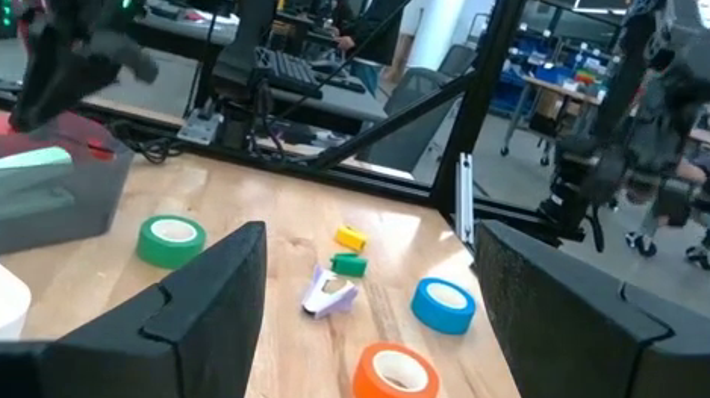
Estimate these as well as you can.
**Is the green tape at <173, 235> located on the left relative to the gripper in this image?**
Yes.

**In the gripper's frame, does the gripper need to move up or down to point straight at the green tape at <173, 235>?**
Down.

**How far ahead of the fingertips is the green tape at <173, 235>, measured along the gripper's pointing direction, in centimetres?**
~31.3 cm.

